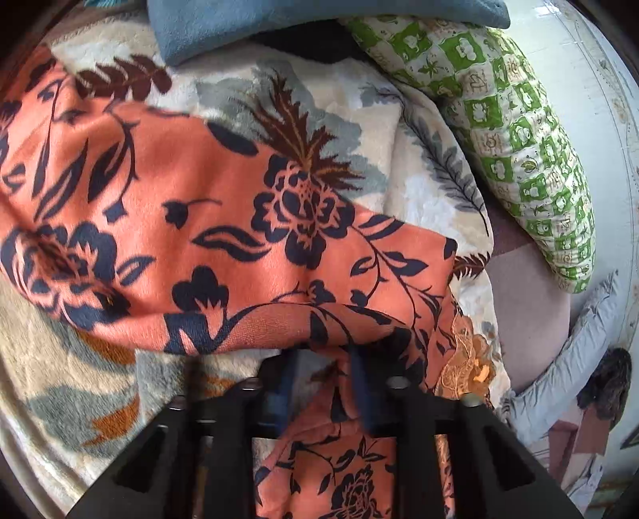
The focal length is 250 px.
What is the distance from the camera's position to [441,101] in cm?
22.9

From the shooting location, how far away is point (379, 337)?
101 mm

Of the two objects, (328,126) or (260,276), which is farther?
(328,126)

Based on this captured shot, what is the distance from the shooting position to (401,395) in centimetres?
6.6

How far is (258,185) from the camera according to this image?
0.116 m

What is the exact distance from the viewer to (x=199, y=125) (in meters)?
0.094

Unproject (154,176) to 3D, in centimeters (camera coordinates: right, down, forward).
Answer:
(-7.1, -4.1, 8.4)

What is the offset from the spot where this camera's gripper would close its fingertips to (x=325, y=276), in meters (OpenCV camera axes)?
(0.004, -0.032, 0.014)

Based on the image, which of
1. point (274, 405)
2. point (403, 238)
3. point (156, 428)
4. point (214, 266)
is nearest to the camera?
point (156, 428)

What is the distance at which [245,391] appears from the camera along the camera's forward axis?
6.9cm

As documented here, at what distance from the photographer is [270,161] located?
121 millimetres

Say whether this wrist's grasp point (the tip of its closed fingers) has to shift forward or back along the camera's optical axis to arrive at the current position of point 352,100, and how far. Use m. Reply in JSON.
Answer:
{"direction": "forward", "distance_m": 0.065}

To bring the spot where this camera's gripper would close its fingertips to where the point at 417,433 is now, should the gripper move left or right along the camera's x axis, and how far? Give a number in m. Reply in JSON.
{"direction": "right", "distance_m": 0.025}

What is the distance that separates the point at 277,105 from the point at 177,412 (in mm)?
200

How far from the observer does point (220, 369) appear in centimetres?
11.3

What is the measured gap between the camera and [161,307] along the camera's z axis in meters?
0.085

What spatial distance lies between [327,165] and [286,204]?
0.256ft

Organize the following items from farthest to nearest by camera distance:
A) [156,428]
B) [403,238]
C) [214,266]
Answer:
[403,238] > [214,266] > [156,428]

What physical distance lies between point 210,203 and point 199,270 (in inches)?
1.18

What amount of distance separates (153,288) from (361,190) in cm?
16.2

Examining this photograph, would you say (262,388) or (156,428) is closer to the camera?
(156,428)

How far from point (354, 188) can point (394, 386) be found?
15.4 centimetres

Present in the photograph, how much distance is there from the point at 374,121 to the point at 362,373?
21.6cm

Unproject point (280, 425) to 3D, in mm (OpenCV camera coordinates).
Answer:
(-11, 46, 62)

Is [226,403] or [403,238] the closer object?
[226,403]

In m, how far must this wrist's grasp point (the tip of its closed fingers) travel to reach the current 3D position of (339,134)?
0.163

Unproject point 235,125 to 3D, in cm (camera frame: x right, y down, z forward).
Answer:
(-5.4, -9.4, 13.4)
